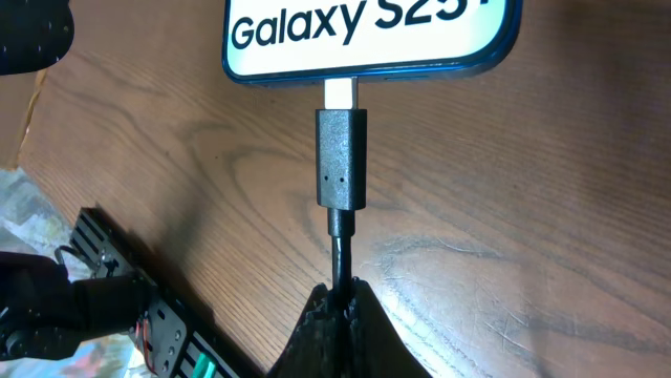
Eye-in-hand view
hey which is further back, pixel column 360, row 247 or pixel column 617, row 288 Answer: pixel column 360, row 247
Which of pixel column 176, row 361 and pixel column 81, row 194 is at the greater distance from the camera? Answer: pixel column 81, row 194
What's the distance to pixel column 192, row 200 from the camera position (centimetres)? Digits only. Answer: 40.8
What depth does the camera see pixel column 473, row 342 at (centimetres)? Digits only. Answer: 23.5
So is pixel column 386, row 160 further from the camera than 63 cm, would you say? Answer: no
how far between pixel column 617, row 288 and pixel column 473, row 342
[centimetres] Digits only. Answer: 9.3
